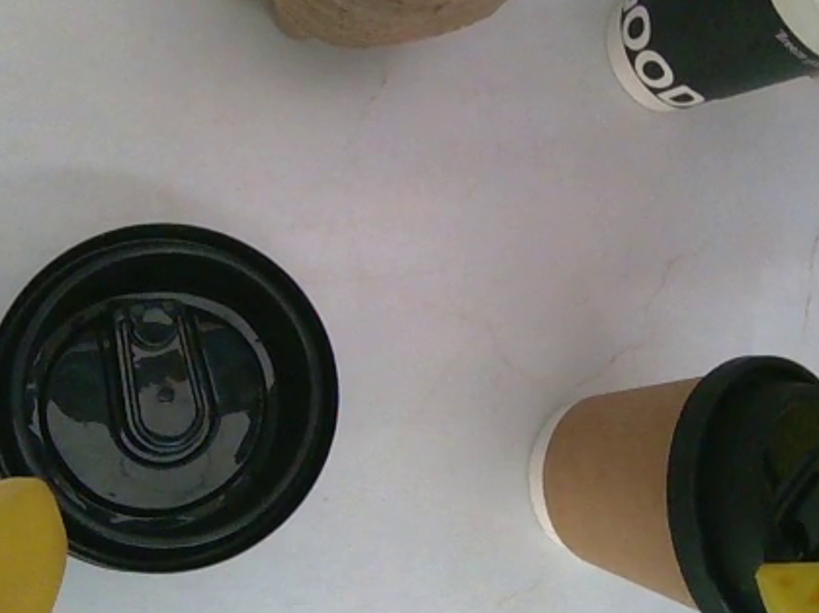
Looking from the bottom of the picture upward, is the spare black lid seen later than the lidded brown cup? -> yes
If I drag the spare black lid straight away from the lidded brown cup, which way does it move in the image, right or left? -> left
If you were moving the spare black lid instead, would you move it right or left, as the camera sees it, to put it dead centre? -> right
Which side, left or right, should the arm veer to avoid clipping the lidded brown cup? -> left
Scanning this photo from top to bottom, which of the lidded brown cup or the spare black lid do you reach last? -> the lidded brown cup
